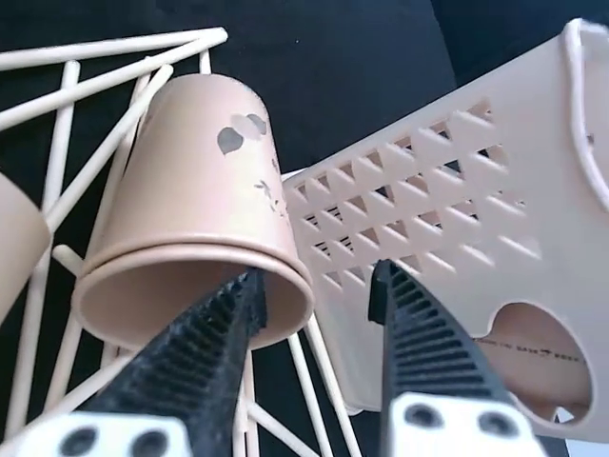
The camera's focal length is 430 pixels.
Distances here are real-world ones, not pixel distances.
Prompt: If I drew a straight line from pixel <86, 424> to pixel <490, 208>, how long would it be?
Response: 140 millimetres

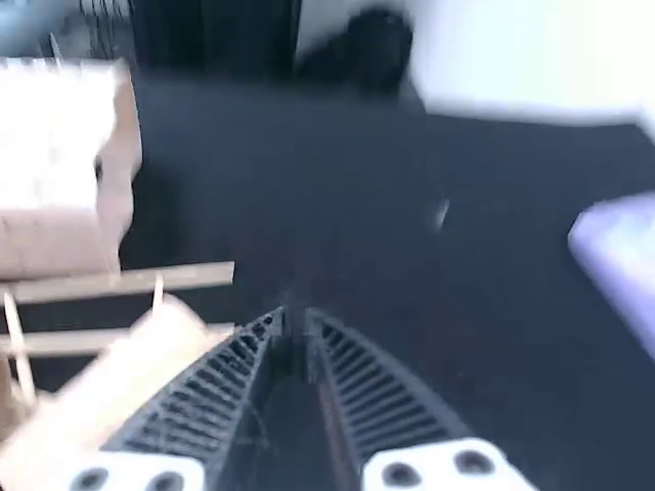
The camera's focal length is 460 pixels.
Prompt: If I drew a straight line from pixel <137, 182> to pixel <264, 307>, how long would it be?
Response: 148 millimetres

